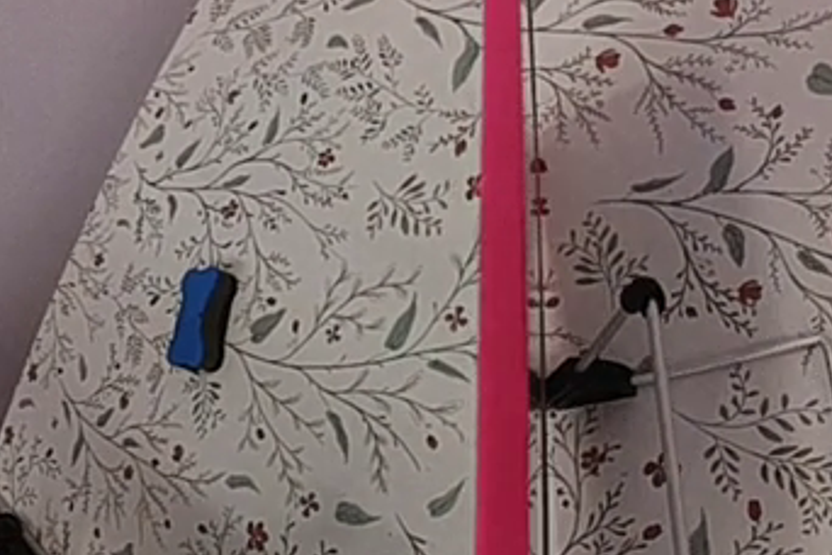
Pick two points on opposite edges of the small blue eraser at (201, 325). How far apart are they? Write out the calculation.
Actual size ≈ 6.7 cm
Endpoints: (193, 367), (212, 269)
Size in the image = sqrt((212 - 193)^2 + (367 - 269)^2) = 100 px
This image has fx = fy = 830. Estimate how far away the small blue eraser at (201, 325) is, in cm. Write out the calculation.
Depth = focal length * actual size / size in the image = 830 * 6.7 / 100 = 55.6 cm
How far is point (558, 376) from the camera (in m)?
0.414
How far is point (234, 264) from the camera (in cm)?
56.0
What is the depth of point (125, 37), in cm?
70.9
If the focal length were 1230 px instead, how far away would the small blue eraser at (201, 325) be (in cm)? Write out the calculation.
Depth = focal length * actual size / size in the image = 1230 * 6.7 / 100 = 82.4 cm
